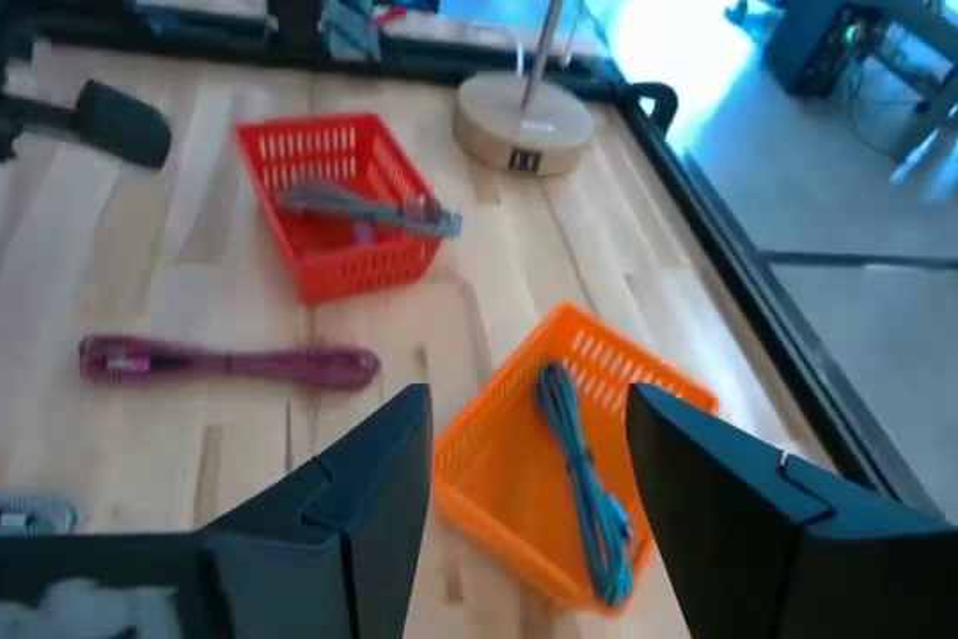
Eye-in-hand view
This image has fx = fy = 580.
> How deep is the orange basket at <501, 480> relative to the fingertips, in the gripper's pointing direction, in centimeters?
18.6
